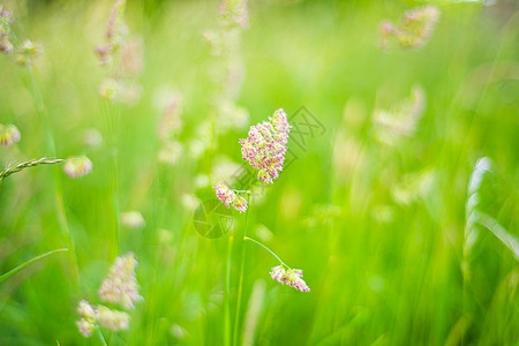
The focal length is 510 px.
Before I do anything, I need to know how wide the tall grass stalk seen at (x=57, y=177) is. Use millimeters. 3 mm
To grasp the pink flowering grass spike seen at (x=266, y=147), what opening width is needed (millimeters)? 18 mm
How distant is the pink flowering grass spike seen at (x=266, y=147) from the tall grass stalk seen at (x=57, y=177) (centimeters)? 13.5 cm
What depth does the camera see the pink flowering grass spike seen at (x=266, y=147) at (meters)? 0.196 m
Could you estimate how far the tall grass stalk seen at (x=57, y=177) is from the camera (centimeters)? 27.1 cm
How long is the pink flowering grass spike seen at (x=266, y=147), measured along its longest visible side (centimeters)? 2.8 cm
